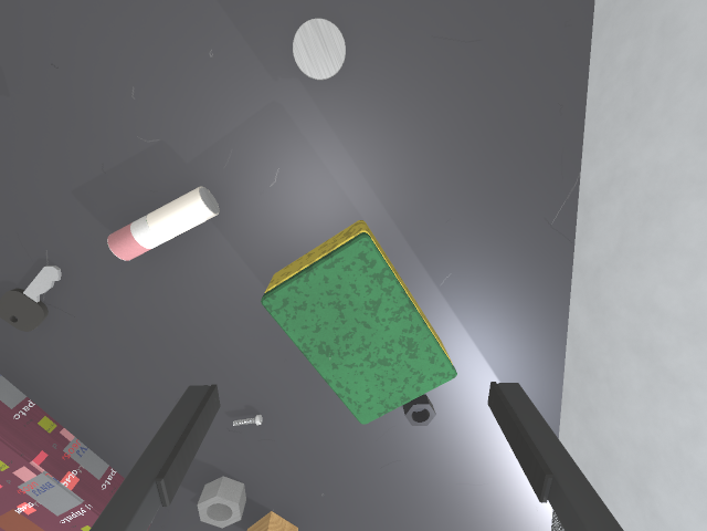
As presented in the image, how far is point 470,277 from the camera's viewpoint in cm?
18.1

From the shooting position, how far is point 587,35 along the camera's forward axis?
0.14 meters

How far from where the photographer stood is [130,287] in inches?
6.97

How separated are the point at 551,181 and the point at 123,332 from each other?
23.5cm

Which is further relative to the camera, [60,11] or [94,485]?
[94,485]

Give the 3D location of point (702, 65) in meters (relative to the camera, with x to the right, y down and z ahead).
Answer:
(0.447, -0.256, 0.438)

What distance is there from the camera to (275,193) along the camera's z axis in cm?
16.3

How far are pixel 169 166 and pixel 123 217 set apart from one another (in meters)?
0.04

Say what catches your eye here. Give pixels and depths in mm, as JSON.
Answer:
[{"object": "nut", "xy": [421, 415], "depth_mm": 208}, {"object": "sponge", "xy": [358, 324], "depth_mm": 154}, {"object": "coin", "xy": [319, 49], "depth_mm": 141}, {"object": "bolt", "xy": [249, 420], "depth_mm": 205}, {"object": "battery", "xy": [164, 224], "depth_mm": 152}, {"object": "key", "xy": [29, 301], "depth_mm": 175}]

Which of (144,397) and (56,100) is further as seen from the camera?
(144,397)

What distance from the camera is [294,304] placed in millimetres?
150

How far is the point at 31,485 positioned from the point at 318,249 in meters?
0.21

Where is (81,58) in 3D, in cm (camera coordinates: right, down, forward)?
(-11.3, -8.6, 14.2)

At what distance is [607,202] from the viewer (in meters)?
0.59

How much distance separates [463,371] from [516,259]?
72mm

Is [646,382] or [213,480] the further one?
[646,382]

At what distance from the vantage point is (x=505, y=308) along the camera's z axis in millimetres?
188

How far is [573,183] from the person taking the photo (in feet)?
0.54
